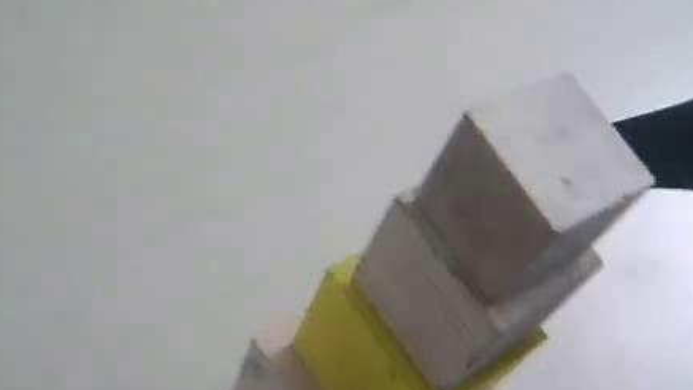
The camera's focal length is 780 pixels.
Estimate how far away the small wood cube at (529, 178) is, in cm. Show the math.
True size: about 5.4 cm
Opposite edges: (445, 245), (604, 119)
Size in pixels = sqrt((604 - 445)^2 + (245 - 119)^2) = 203 px
Depth = focal length * true size / size in pixels = 780 * 5.4 / 203 = 20.7 cm
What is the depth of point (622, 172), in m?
0.203
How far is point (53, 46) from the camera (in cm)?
43.5
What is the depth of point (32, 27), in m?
0.437
